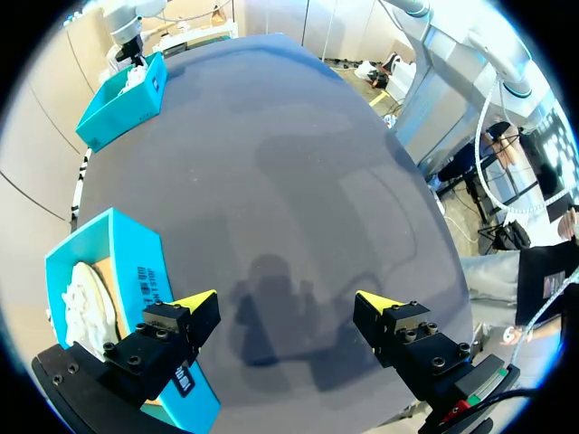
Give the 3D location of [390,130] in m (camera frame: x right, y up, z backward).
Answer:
(0.304, 0.269, -0.461)

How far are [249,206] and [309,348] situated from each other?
281 mm

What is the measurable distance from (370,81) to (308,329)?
9.162 ft

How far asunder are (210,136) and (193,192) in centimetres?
15.6

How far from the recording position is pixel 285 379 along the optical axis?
25.3cm

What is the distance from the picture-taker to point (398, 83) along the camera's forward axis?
5.201ft

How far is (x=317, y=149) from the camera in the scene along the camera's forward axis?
40.8cm

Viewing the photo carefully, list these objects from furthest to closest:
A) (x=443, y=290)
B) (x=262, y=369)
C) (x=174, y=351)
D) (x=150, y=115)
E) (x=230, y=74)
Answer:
1. (x=230, y=74)
2. (x=150, y=115)
3. (x=443, y=290)
4. (x=262, y=369)
5. (x=174, y=351)

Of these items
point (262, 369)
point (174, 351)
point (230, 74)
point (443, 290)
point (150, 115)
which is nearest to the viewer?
point (174, 351)

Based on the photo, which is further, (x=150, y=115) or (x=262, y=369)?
(x=150, y=115)

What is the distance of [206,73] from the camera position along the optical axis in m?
0.514

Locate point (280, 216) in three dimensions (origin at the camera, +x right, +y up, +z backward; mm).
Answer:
(-14, 9, -350)

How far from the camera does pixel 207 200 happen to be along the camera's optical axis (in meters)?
0.350

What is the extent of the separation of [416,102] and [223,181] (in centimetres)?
83.5

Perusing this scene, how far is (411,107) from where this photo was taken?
0.609 m

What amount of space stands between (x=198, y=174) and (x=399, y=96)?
2.499 m

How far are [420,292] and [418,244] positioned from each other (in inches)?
4.21

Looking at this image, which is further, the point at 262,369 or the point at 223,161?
the point at 223,161

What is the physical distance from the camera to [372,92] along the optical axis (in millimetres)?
1793

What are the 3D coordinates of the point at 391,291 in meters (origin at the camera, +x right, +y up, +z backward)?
(0.203, -0.137, -0.317)

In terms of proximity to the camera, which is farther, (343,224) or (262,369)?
(343,224)

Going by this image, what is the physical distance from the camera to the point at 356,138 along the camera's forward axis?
0.432 m

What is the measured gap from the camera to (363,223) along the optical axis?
1.175ft
